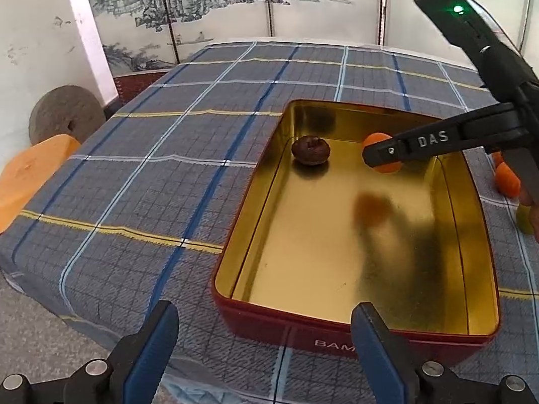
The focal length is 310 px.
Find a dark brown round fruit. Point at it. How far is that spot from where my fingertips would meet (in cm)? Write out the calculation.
Where the fingertips would meet: at (262, 304), depth ≈ 13.1 cm
Dark brown round fruit: at (310, 150), depth ≈ 29.2 cm
Forward = object depth - fingertip depth = 29.2 - 13.1 = 16.1 cm
Right of the fingertips ≈ 4.7 cm
Down from the fingertips ≈ -10.6 cm
Total distance = √(forward² + right² + down²) = √(16.1² + 4.7² + (-10.6)²) = 19.8 cm
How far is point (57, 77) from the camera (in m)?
1.22
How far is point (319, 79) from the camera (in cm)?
45.4
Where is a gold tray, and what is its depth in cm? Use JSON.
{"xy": [327, 238], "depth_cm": 24.7}
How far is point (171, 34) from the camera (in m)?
1.22
